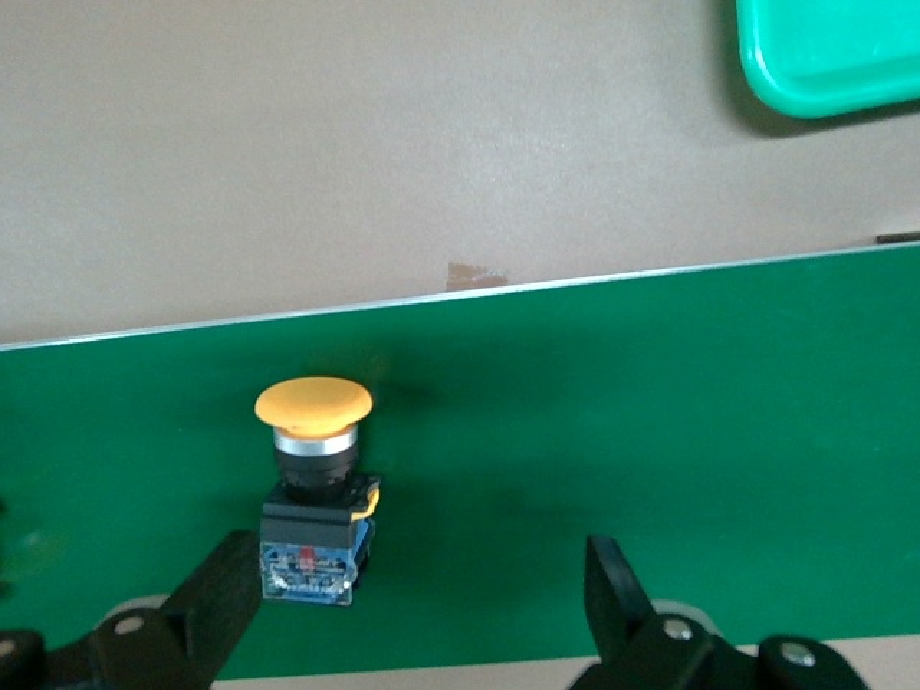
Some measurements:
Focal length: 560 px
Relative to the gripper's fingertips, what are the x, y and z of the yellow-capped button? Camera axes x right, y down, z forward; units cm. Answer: [-4.0, -4.0, 2.2]
